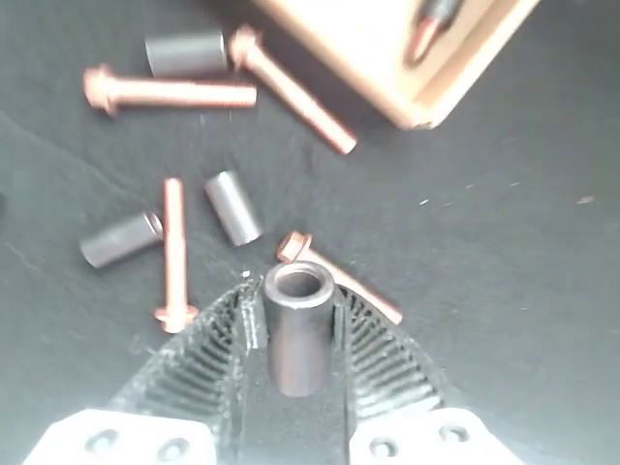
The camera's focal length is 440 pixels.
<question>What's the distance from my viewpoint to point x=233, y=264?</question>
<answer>23.0 centimeters</answer>
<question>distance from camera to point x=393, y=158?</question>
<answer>22.7 centimeters</answer>
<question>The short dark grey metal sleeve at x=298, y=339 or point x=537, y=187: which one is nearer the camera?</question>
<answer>The short dark grey metal sleeve at x=298, y=339</answer>
